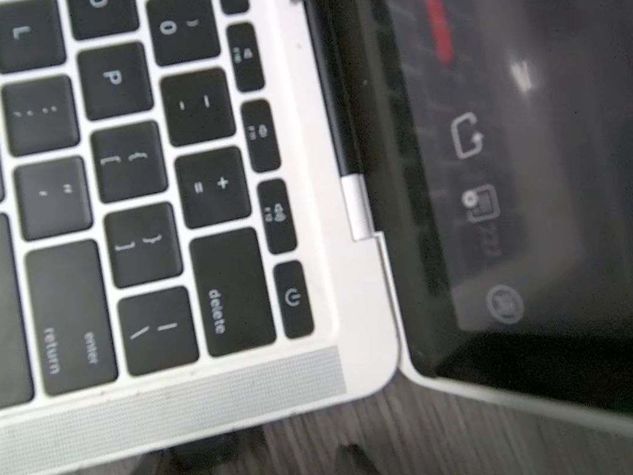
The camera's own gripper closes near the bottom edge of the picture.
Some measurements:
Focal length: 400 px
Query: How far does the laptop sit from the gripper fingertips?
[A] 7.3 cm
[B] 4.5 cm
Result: A
